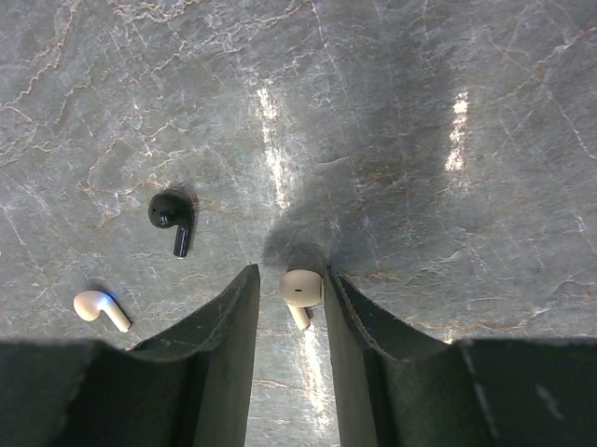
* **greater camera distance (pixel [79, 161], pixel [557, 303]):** Pixel [79, 161].
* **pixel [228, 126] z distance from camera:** 137 millimeters.
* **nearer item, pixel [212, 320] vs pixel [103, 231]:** Pixel [212, 320].
